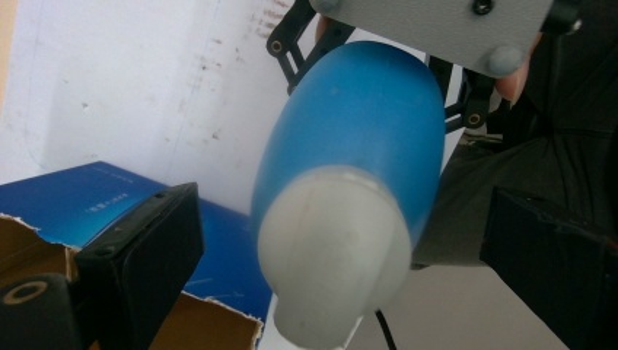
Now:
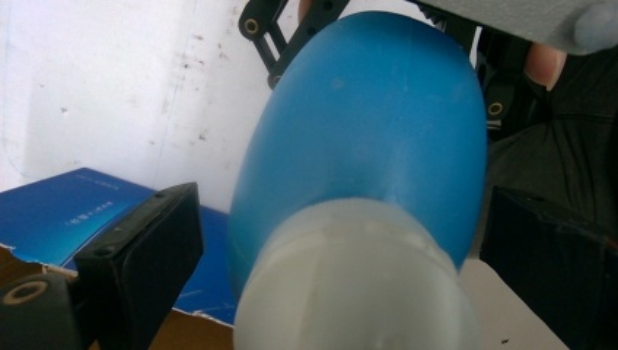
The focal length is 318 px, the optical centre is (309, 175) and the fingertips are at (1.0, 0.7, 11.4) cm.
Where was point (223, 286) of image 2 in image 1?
[232, 276]
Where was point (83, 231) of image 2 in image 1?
[101, 218]
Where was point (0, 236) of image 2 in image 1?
[26, 219]
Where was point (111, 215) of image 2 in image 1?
[126, 206]
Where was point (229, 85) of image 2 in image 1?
[244, 87]
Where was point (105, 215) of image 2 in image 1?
[121, 205]
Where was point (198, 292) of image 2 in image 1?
[209, 280]
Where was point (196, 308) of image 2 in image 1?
[207, 294]
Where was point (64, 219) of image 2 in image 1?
[83, 207]
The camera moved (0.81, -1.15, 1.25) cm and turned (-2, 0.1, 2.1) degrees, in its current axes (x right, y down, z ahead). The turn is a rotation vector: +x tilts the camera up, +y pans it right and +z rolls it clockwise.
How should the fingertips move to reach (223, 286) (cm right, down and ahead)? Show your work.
Same point in image 1: (232, 276)
Lens distortion: small
Without the rotation = (232, 276) rotated by (2, -0.1, -2.1) degrees = (236, 267)
Disparity in y = 267 − 286 = -19 px
Pixels from centre = 267 − 175 = 92 px
Depth = (focal length × move down − pixels from centre × move ahead) / disparity = (318 × (-1.15) − 92 × 1.25) / (-19) = (-365.7 − 115) / (-19) = -480.7 / (-19) = 25.3 cm
Right of the camera = (x − centre x) × depth / focal length = (223 − 309) × 25.3 / 318 = -6.8 cm
Down from the camera = (y − centre y) × depth / focal length = (286 − 175) × 25.3 / 318 = 8.8 cm
Offset = (right, down, depth) − fingertips = (-6.8, 8.8, 25.3) − (1.0, 0.7, 11.4) = (-7.8, 8.1, 13.9) cm
Would the fingertips close on that exact spot? no
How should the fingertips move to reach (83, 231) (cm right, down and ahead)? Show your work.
Same point in image 1: (101, 218)
Lens distortion: small
Without the rotation = (101, 218) rotated by (2, -0.1, -2.1) degrees = (103, 214)
Disparity in x = 103 − 83 = 20 px
Pixels from centre = 103 − 309 = -206 px
Depth = (focal length × move right − pixels from centre × move ahead) / disparity = (318 × 0.81 − (-206) × 1.25) / 20 = (257.58 − (-257.5)) / 20 = 515.08 / 20 = 25.8 cm
Right of the camera ≈ -18.5 cm
Down from the camera ≈ 4.6 cm
Offset = (right, down, depth) − fingertips = (-18.5, 4.6, 25.8) − (1.0, 0.7, 11.4) = (-19.5, 3.9, 14.4) cm
Would the fingertips close on that exact spot? no
